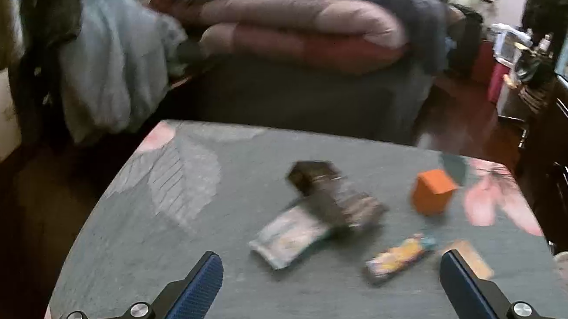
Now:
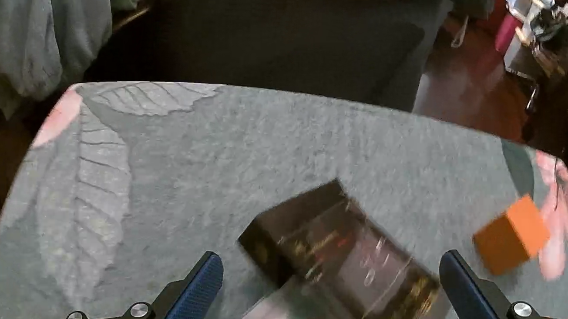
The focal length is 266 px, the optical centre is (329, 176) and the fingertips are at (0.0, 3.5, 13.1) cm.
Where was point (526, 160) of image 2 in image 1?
[461, 162]
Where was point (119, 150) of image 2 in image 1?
[211, 156]
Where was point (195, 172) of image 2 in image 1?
[258, 166]
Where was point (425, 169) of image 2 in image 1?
[379, 167]
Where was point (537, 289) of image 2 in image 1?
[466, 228]
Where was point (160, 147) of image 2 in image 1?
[236, 155]
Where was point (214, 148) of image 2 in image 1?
[268, 157]
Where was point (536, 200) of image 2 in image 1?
[466, 183]
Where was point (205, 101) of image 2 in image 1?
[259, 136]
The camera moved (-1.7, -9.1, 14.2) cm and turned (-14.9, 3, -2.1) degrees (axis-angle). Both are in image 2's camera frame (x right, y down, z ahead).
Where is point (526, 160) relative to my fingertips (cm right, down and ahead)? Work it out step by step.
In image 1: (461, 162)
Lens distortion: too large to triangulate
Depth by eye ≈ 21.7 cm
Right of the camera ≈ 20.2 cm
Down from the camera ≈ -1.6 cm
From the fingertips = (right, down, depth) − fingertips = (20.2, -1.6, 21.7) − (0.0, 3.5, 13.1) = (20.2, -5.1, 8.6) cm
Would the fingertips close on that exact spot? no
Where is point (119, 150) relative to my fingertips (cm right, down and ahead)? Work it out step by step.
In image 1: (211, 156)
Lens distortion: large, but it mostly cancels out here
Without the rotation = (211, 156) rotated by (14.9, -3, 2.1) degrees = (188, 77)
Disparity in y = 77 − 150 = -73 px
Pixels from centre = 77 − 176 = -99 px
Depth = (focal length × move down − pixels from centre × move ahead) / disparity = (266 × (-9.1) − (-99) × 14.2) / (-73) = (-2420.6 − (-1405.8)) / (-73) = -1014.8 / (-73) = 13.9 cm
Right of the camera ≈ -14.3 cm
Down from the camera ≈ -1.7 cm
From the fingertips = (right, down, depth) − fingertips = (-14.3, -1.7, 13.9) − (0.0, 3.5, 13.1) = (-14.3, -5.2, 0.8) cm
Would the fingertips close on that exact spot? no
